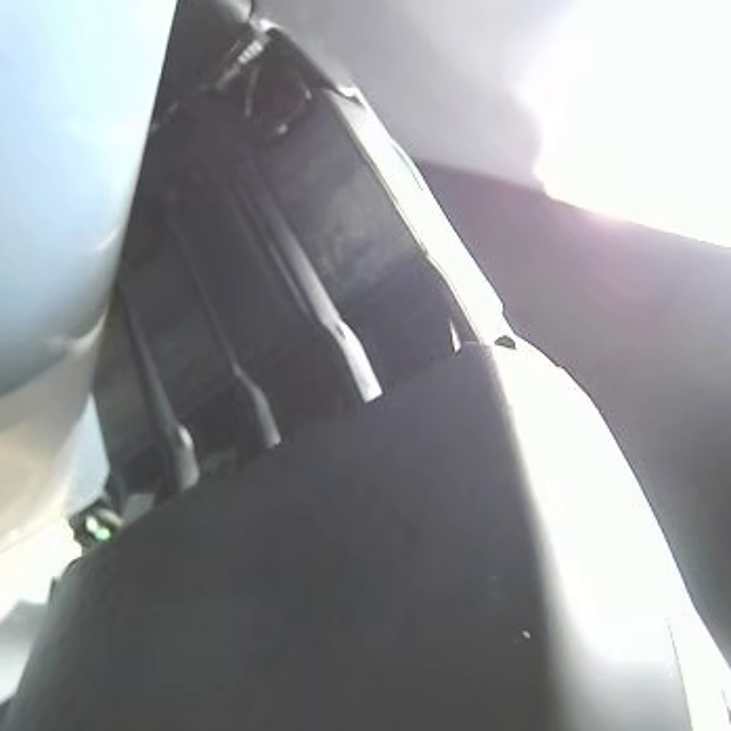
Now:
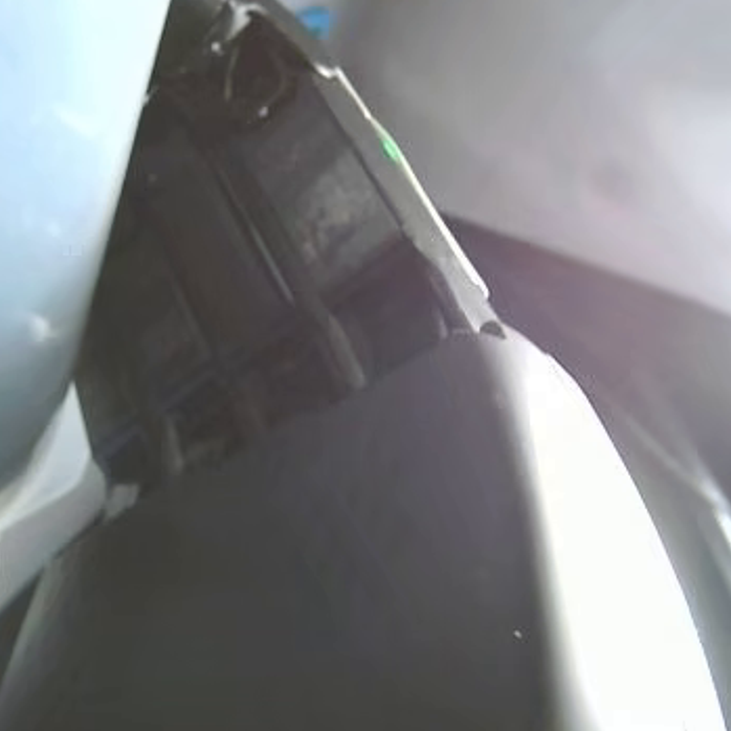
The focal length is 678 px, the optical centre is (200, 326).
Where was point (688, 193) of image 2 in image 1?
[457, 78]
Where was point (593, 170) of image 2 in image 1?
[374, 68]
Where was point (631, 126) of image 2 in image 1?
[396, 19]
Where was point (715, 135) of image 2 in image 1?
[467, 16]
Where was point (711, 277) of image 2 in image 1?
[494, 158]
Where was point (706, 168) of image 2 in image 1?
[467, 51]
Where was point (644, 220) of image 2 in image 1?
[427, 112]
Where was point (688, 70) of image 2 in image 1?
out of view
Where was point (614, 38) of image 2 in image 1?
out of view
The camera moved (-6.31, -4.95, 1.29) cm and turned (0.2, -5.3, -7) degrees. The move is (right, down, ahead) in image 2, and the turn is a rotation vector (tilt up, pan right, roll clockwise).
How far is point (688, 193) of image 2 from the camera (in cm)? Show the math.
In image 1: (457, 78)
Lens distortion: small
With the camera's turn undone = (457, 78) rotated by (-0.2, 5.3, 7) degrees = (561, 109)
Parallax in x = 561 - 688 = -127 px
Pixels from centre = 561 - 200 = 361 px
Depth = (focal length · move right - pixels from centre · move ahead) / parallax = (678 · (-6.31) - 361 · 1.29) / (-127) = (-4278.18 - 465.69) / (-127) = -4743.87 / (-127) = 37.4 cm
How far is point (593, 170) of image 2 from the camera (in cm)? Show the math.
In image 1: (374, 68)
Lens distortion: small
With the camera's turn undone = (374, 68) rotated by (-0.2, 5.3, 7) degrees = (474, 90)
Parallax in x = 474 - 593 = -119 px
Pixels from centre = 474 - 200 = 274 px
Depth = (focal length · move right - pixels from centre · move ahead) / parallax = (678 · (-6.31) - 274 · 1.29) / (-119) = (-4278.18 - 353.46) / (-119) = -4631.64 / (-119) = 38.9 cm
